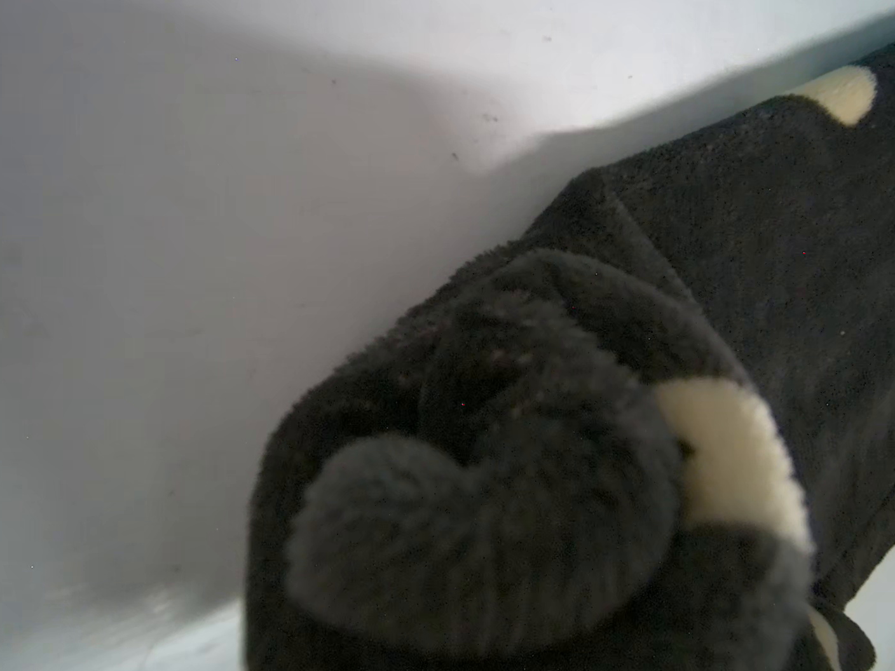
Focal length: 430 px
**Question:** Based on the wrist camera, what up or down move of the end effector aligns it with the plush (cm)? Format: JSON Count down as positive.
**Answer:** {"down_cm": -1.2}

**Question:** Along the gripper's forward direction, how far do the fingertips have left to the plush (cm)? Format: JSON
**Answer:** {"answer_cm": 8.7}

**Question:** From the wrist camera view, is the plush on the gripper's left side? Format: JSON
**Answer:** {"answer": false}

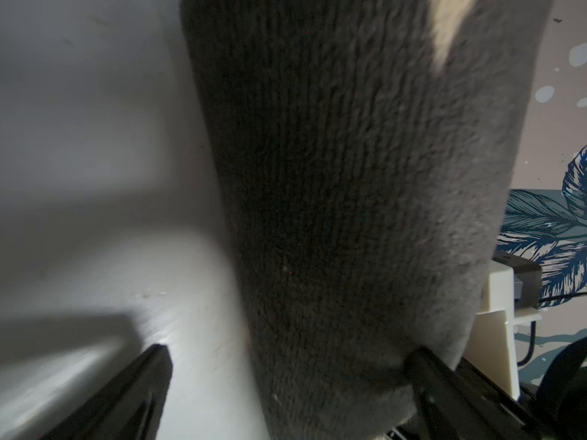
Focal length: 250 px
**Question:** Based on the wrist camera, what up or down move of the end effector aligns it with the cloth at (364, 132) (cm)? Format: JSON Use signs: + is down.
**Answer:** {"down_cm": -7.8}

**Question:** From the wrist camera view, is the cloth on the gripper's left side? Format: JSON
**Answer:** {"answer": false}

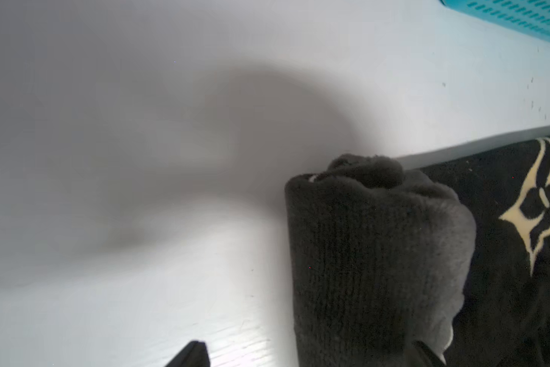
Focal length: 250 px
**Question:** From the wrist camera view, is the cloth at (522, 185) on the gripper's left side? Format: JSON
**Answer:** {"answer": false}

